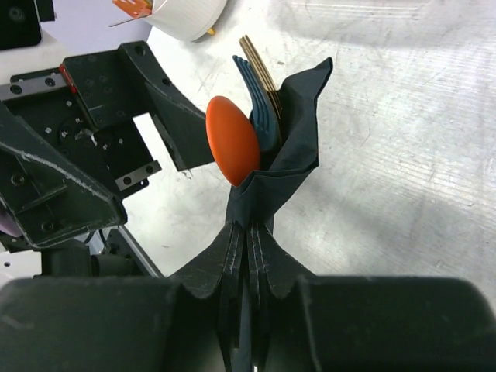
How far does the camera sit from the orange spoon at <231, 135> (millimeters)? 126
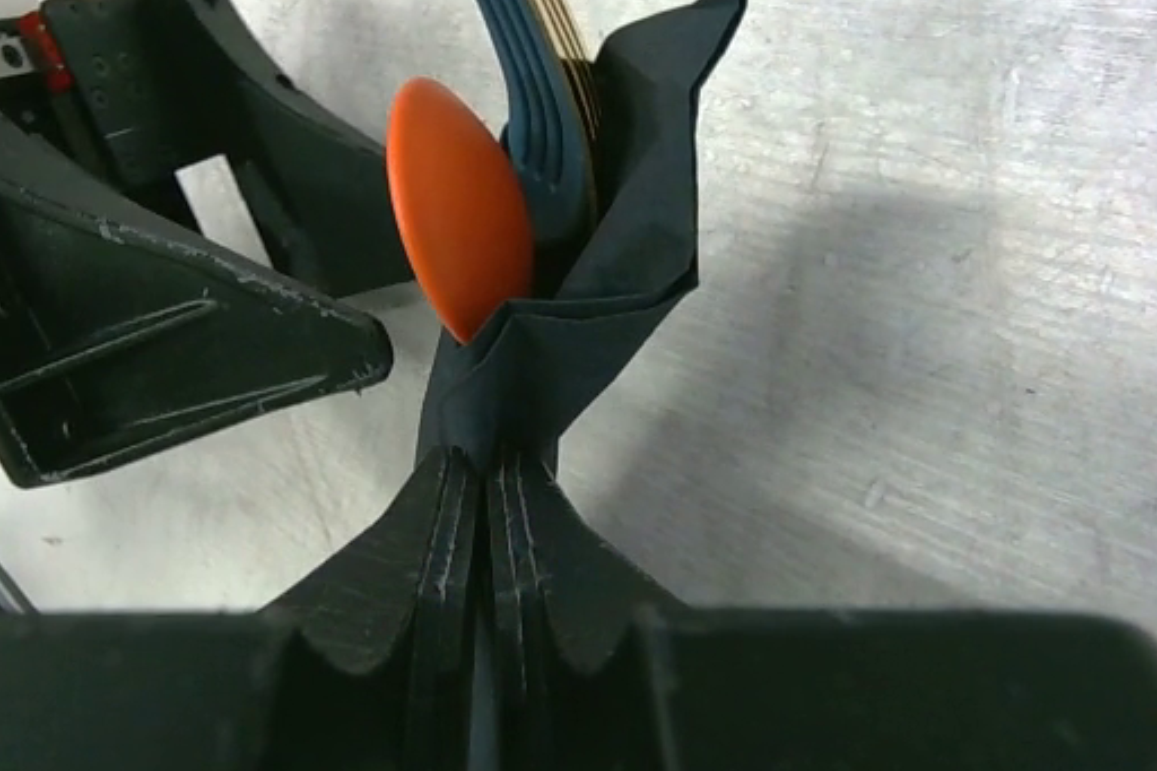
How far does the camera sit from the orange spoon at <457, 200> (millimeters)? 126
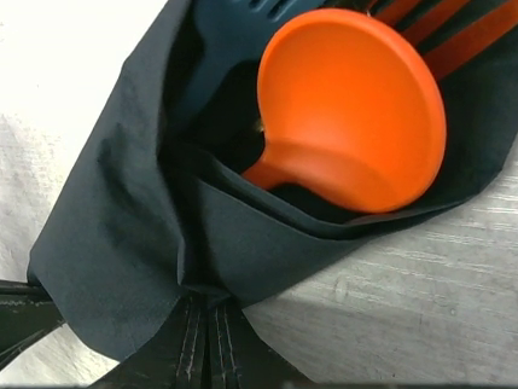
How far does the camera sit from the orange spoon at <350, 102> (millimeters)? 85
